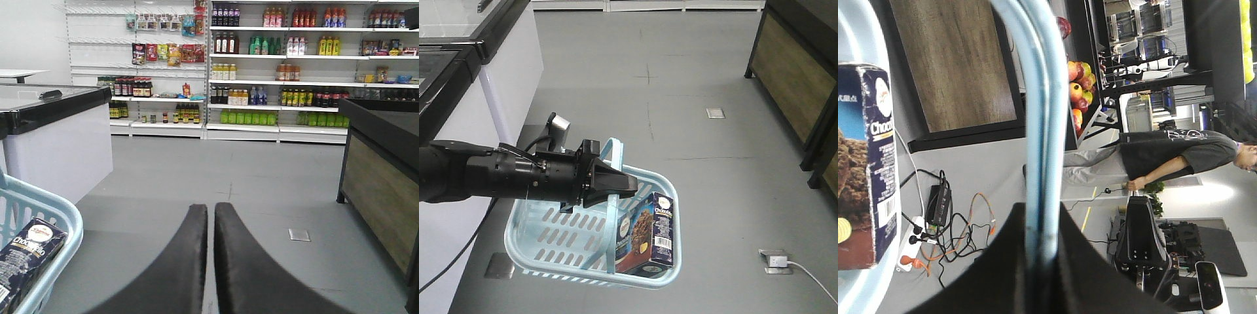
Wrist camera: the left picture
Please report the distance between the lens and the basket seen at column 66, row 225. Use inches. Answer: about 14.5 inches
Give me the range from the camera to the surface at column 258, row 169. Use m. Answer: about 2.975 metres
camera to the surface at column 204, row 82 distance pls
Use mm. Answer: about 4151 millimetres
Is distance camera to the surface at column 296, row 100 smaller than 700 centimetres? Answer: yep
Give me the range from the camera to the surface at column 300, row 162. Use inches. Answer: about 126.1 inches
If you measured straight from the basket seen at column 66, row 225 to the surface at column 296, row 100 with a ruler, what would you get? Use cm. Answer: about 375.5 centimetres
